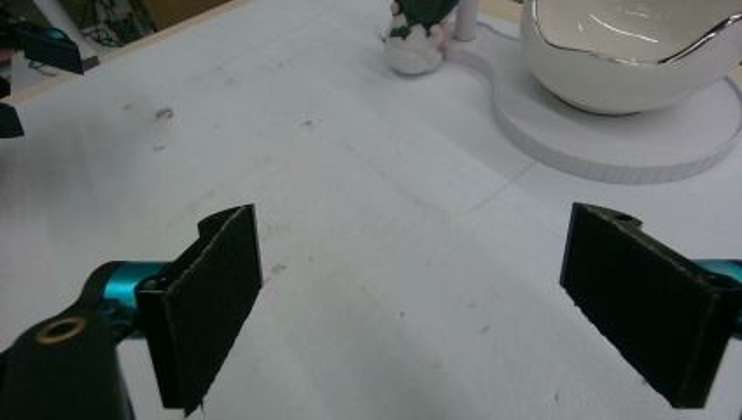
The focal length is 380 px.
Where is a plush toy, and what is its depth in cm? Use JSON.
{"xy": [415, 34], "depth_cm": 32.2}
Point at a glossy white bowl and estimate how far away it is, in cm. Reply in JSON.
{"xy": [665, 35], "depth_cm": 27.1}
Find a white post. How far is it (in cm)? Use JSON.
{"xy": [464, 34], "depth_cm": 35.7}
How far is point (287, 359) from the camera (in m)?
0.20
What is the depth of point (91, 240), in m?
0.27
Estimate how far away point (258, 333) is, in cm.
20.9
